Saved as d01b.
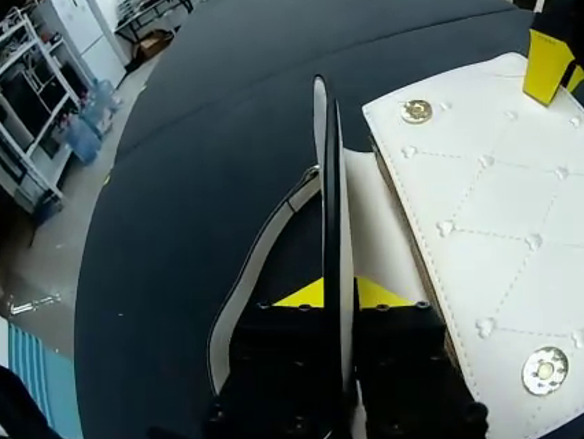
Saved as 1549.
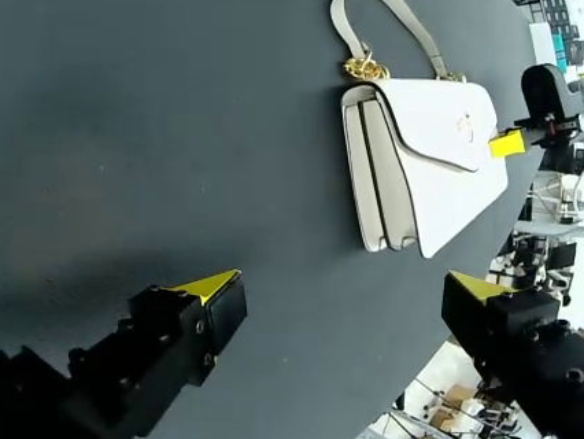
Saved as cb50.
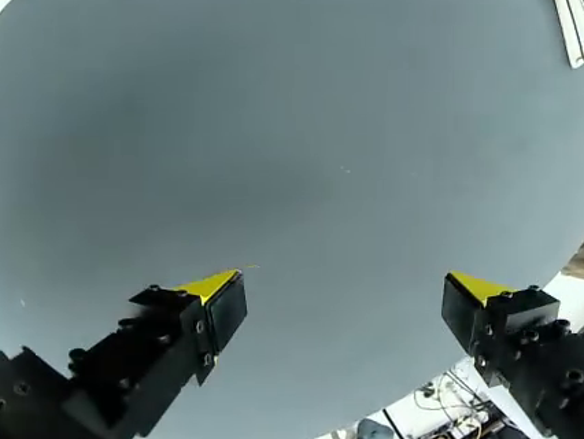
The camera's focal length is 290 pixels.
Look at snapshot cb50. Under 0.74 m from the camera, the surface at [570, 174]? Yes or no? yes
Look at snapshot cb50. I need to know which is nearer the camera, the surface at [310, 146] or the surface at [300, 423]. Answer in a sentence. The surface at [310, 146] is the nearer one.
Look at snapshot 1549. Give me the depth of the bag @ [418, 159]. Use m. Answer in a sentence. Its depth is about 0.196 m.
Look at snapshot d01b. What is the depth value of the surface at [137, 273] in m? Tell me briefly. Somewhere near 0.240 m.
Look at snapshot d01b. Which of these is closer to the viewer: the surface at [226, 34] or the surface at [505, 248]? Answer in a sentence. Pretty sure it's the surface at [505, 248].
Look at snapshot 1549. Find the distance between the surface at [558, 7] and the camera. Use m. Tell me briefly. About 2.204 m from the camera.
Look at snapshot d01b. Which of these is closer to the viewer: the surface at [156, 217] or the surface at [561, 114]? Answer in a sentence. The nearer one is the surface at [561, 114].
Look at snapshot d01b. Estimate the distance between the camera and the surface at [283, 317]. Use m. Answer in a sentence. Its depth is about 0.092 m.
